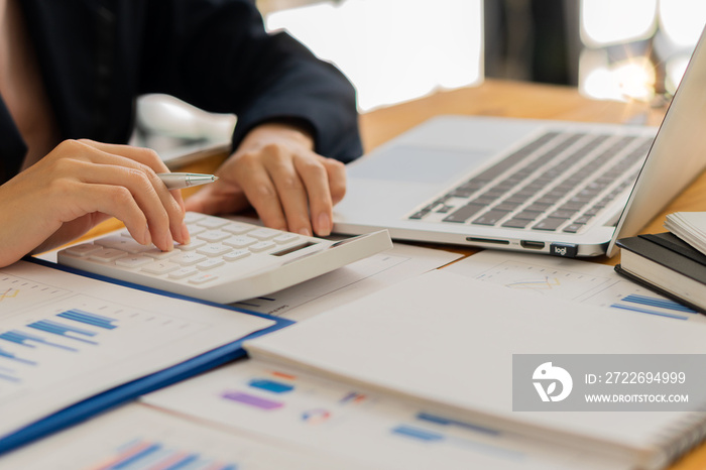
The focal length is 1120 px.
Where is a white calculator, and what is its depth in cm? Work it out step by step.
Location: (222, 258)
Endpoints: (59, 261), (391, 246)
Span in pixels = sqrt((391 - 59)**2 + (261 - 246)**2) = 332 px
Actual span ~ 19.4 cm
Depth = focal length * actual span / span in pixels = 1120 * 19.4 / 332 = 65.4 cm
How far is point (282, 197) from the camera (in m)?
0.741
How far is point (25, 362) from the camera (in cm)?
55.2
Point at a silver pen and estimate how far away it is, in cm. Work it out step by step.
Location: (186, 180)
Endpoints: (161, 180), (217, 179)
Span in pixels = sqrt((217 - 161)**2 + (180 - 179)**2) = 56 px
Actual span ~ 3.4 cm
Depth = focal length * actual span / span in pixels = 1120 * 3.4 / 56 = 68.0 cm
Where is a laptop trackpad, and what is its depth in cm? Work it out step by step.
Location: (418, 164)
Endpoints: (348, 168), (489, 155)
Span in pixels = sqrt((489 - 348)**2 + (168 - 155)**2) = 142 px
Actual span ~ 11.0 cm
Depth = focal length * actual span / span in pixels = 1120 * 11.0 / 142 = 86.8 cm
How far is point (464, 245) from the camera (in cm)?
71.0
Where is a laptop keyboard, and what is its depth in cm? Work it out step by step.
Location: (547, 183)
Endpoints: (409, 217), (645, 154)
Span in pixels = sqrt((645 - 409)**2 + (217 - 154)**2) = 244 px
Actual span ~ 17.1 cm
Depth = focal length * actual span / span in pixels = 1120 * 17.1 / 244 = 78.5 cm
